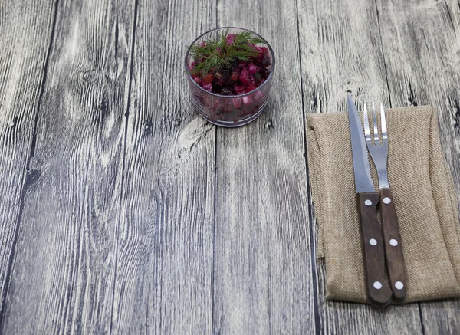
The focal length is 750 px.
Quick one: depth of the glass bowl, in metres? Reply in plain English. -> The camera sees the glass bowl at a depth of 0.729 m.
Any idea how wide the glass bowl is, in metres? Reply in plain English. -> A gripper closing on the glass bowl needs an opening of about 0.098 m.
